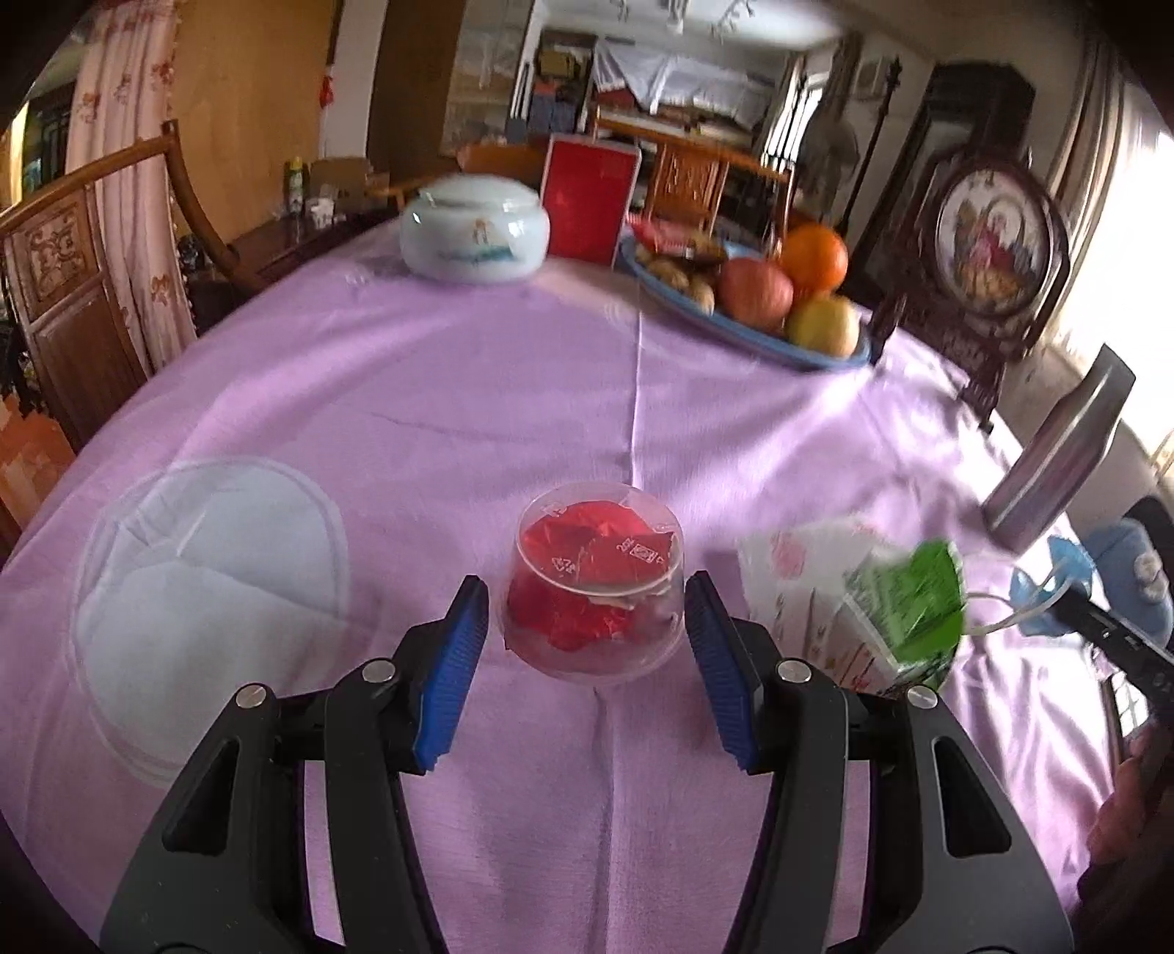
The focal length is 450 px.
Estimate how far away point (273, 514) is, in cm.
16.5
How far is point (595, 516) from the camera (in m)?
0.13
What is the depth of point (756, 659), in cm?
7.9
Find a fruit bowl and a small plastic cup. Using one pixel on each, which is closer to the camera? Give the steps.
Fruit bowl: at (727, 329), depth ≈ 37.7 cm
Small plastic cup: at (593, 610), depth ≈ 10.5 cm
Compare the depths: 10.5 < 37.7
Closer: small plastic cup
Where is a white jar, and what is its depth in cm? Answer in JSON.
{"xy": [467, 227], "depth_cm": 31.9}
